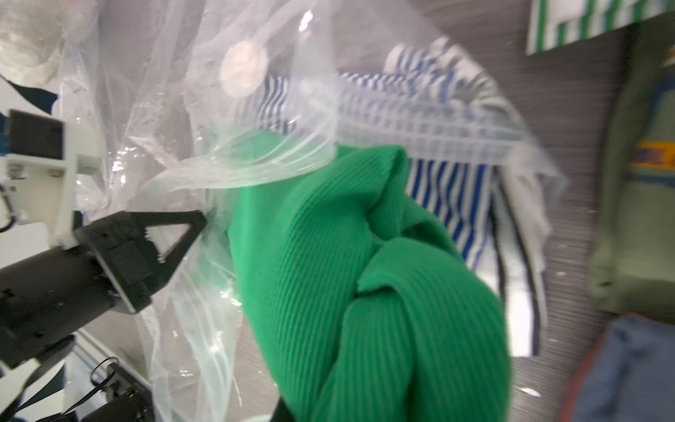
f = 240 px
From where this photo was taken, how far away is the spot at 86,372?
It's 47.1 cm away.
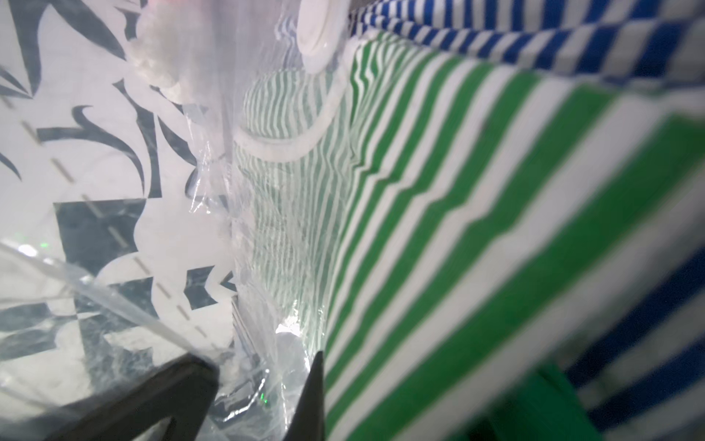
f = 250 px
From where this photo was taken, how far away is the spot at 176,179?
It's 49.5 cm away.
